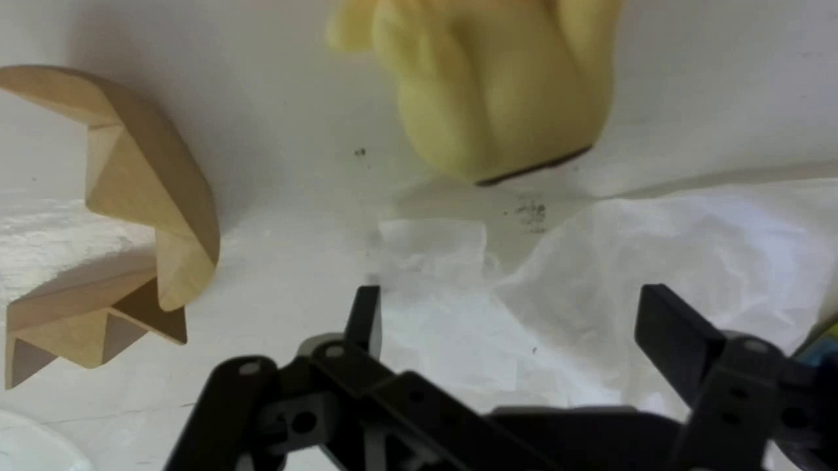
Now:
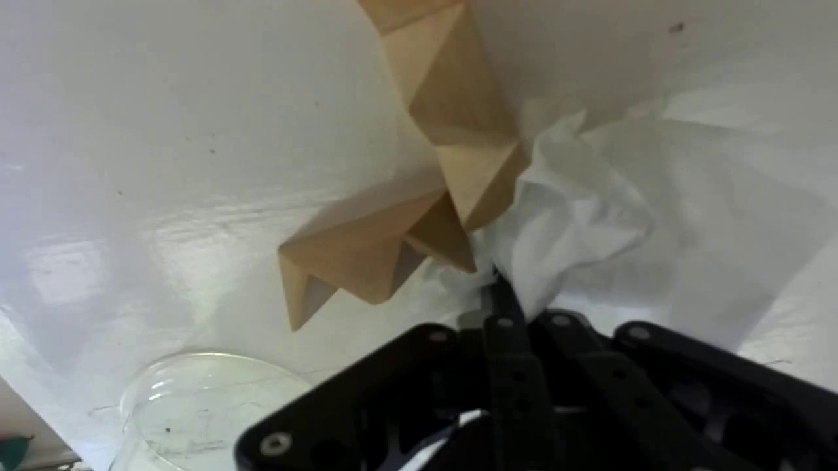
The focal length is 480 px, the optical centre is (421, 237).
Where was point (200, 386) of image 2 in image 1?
out of view
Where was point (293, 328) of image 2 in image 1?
[7, 387]
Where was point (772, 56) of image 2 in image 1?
[443, 182]
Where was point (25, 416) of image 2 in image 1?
out of view
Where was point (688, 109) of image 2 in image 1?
[383, 216]
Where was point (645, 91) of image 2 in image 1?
[343, 199]
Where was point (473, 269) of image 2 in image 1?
[184, 341]
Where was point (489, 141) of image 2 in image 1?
[174, 235]
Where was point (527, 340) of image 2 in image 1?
on the gripper
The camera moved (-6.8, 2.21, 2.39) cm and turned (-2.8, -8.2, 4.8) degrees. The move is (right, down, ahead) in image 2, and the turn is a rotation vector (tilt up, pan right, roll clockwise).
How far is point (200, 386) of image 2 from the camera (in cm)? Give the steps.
Same point in image 1: out of view, so can't triangulate
Depth ≈ 20.2 cm
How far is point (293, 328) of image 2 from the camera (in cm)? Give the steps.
Same point in image 1: (7, 387)
Lens distortion: small
With the camera's turn undone = (7, 387) rotated by (2.8, 8.2, -4.8) degrees = (130, 376)
Disparity in x = 130 - 293 = -163 px
Pixels from centre = 130 - 421 = -291 px
Depth = (focal length · move right - pixels from centre · move ahead) / disparity = (480 · (-6.8) - (-291) · 2.39) / (-163) = (-3264 - (-695.49)) / (-163) = -2568.51 / (-163) = 15.8 cm
